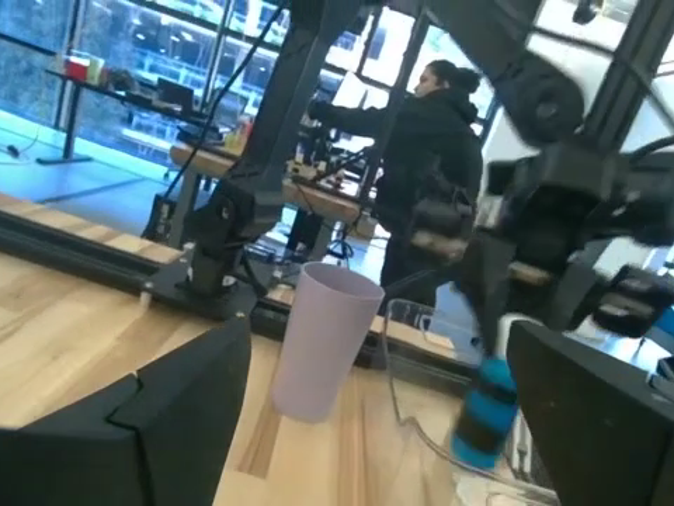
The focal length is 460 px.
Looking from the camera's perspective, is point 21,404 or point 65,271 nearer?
point 21,404

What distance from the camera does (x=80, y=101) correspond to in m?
4.245

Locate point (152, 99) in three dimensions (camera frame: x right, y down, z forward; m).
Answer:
(-1.599, -1.332, 3.944)

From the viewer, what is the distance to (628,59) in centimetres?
45.8

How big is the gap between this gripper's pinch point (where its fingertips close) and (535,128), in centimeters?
31.6

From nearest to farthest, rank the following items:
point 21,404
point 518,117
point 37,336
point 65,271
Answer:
point 21,404
point 518,117
point 37,336
point 65,271

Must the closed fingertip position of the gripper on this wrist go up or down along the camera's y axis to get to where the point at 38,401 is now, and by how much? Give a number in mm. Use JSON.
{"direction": "down", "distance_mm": 89}

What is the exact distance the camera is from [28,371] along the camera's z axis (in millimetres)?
358

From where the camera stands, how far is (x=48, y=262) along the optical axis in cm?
52.9

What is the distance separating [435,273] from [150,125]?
4.490 meters

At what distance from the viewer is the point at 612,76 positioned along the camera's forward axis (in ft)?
1.529

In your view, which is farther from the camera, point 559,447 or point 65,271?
point 65,271

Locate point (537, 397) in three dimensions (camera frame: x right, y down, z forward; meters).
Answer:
(0.042, 0.030, 0.093)

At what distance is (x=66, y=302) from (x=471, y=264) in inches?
15.97

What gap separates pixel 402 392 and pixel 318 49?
38.2cm

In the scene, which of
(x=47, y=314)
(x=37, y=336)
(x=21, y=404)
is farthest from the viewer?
(x=47, y=314)

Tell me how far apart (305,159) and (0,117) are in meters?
3.771

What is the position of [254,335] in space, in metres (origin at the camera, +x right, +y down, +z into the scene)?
(-0.096, 0.097, 0.535)

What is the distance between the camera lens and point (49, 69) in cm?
383.8

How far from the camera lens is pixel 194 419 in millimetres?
74

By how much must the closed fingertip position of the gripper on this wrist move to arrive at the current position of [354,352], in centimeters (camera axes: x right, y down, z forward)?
(0.5, 6.7, 29.0)

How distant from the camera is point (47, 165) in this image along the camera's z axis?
12.541 ft

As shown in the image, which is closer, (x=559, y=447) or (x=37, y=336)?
(x=559, y=447)

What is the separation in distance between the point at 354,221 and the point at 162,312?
1.365 metres

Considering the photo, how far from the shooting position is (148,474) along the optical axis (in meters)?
0.061

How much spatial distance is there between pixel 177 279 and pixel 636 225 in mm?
473

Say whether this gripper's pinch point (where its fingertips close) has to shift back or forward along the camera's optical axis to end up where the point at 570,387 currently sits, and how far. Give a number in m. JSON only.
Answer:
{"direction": "back", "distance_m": 0.027}
